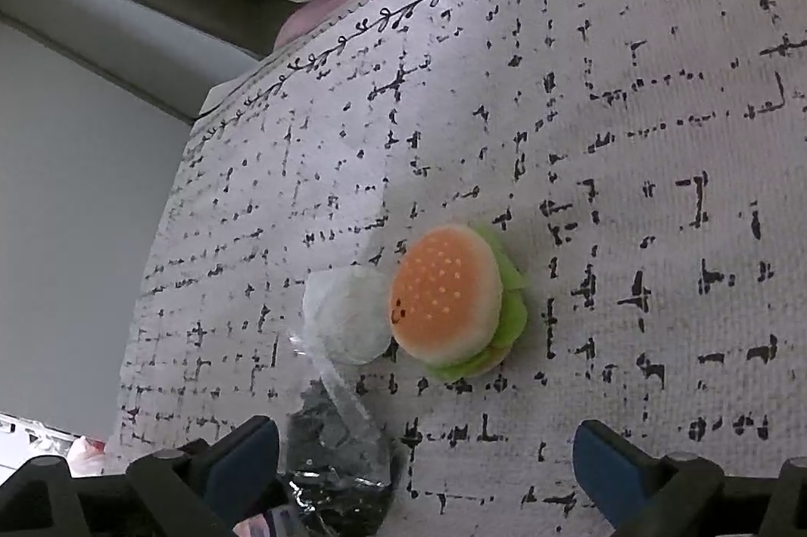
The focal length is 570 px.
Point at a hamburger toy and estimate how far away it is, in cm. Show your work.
Location: (459, 315)
Endpoints: (397, 342), (512, 265)
Size in pixels = sqrt((512 - 397)^2 + (342 - 265)^2) = 138 px
Real size: about 5.0 cm
Depth = focal length * real size / size in pixels = 570 * 5.0 / 138 = 20.7 cm
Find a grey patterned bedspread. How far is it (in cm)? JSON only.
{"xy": [716, 76], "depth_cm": 17.1}
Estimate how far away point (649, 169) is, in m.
0.18
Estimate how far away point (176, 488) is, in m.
0.08
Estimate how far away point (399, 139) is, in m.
0.29
